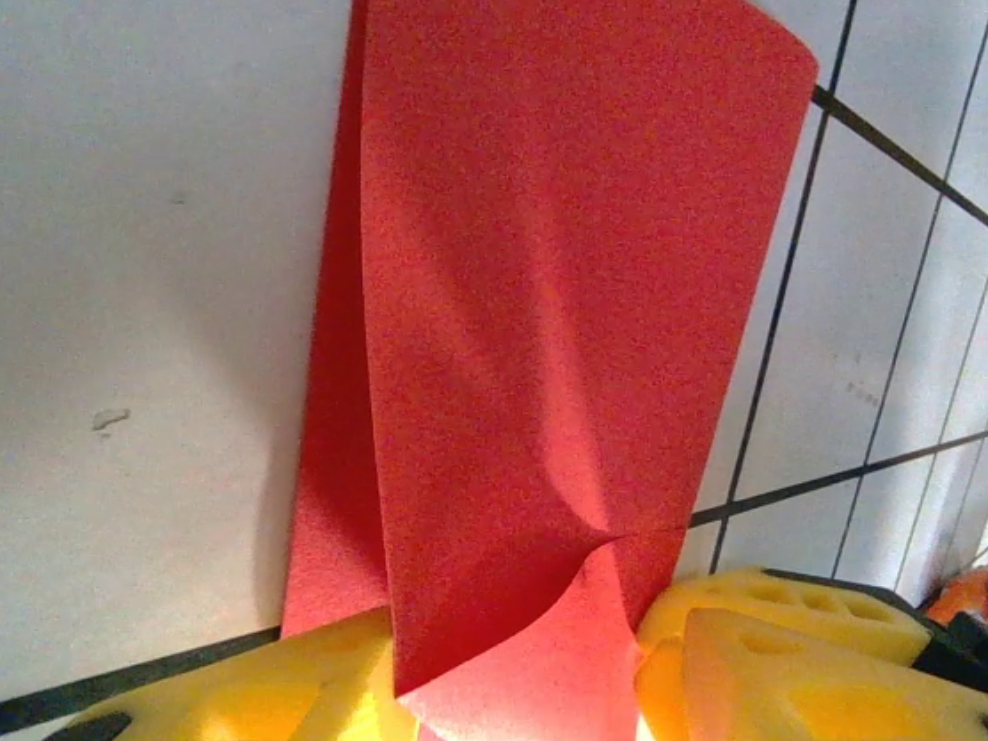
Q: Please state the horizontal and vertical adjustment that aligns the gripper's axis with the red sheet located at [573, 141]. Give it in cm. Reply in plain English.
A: Needs 0.3 centimetres to the right and 5.8 centimetres up to point at the red sheet located at [573, 141].
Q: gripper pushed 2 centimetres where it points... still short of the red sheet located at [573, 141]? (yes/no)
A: yes
